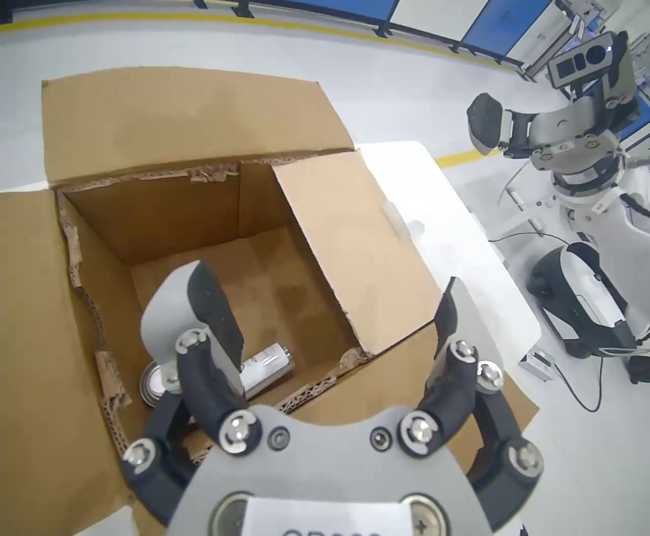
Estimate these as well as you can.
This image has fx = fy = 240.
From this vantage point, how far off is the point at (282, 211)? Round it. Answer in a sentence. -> The depth is 36 cm.
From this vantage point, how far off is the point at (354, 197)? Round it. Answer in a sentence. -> The depth is 28 cm.
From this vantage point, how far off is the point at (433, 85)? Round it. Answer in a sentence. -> The depth is 241 cm.
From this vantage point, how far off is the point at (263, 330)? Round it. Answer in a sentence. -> The depth is 33 cm.
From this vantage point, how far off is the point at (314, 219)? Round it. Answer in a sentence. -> The depth is 25 cm.
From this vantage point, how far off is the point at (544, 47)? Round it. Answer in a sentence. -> The depth is 343 cm.
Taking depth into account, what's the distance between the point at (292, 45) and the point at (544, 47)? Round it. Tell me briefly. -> Around 450 cm.
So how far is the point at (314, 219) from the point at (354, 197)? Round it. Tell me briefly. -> 6 cm
